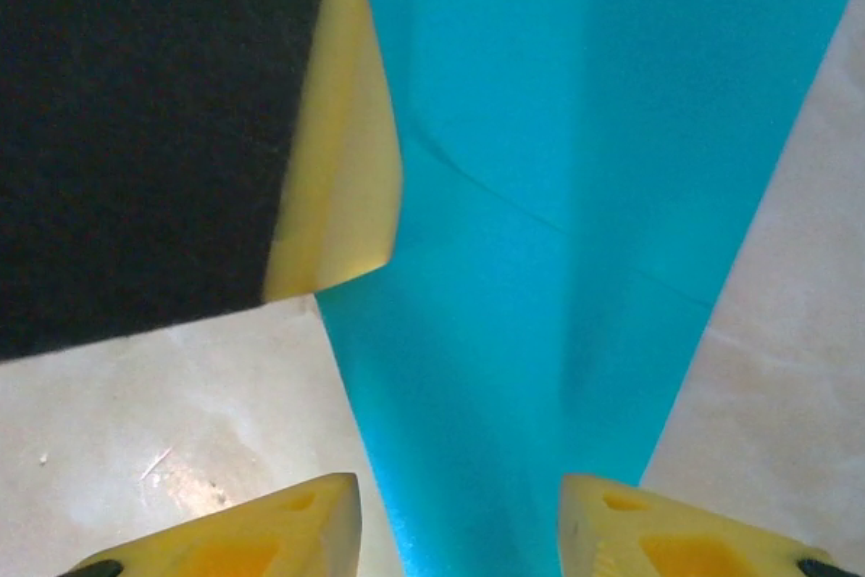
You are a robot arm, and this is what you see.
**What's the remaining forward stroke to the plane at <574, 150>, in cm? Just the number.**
4.8

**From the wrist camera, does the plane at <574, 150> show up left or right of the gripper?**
right

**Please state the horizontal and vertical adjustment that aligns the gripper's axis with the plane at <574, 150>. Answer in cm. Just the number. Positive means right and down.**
[2.4, -4.7]

